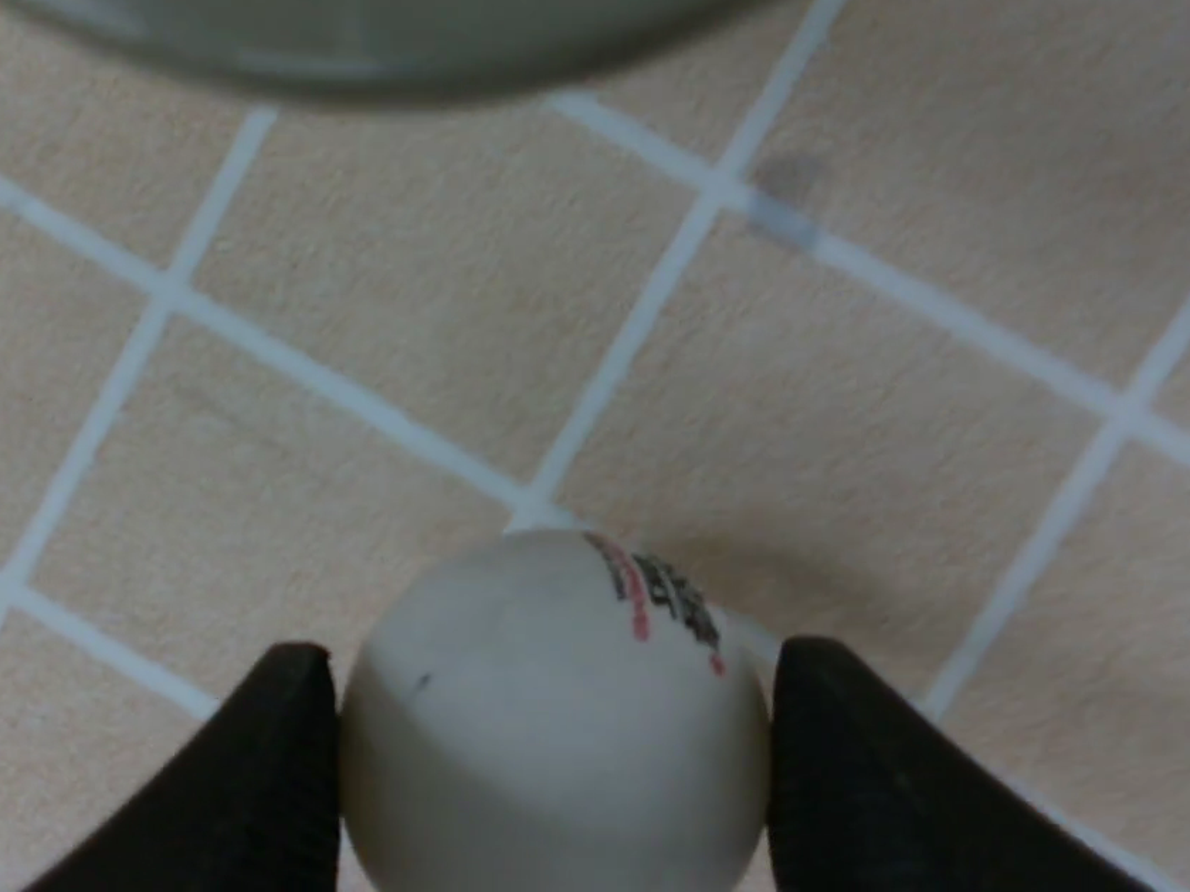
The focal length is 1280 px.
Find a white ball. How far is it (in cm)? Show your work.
Location: (553, 705)
Edges: (343, 711), (765, 711)
Size in the image = 765 - 343 = 422 px
Real size ≈ 3.6 cm
Distance = focal length * real size / size in the image = 1280 * 3.6 / 422 = 10.9 cm
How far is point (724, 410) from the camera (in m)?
0.138
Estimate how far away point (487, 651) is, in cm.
10.7
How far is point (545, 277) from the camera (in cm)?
13.9
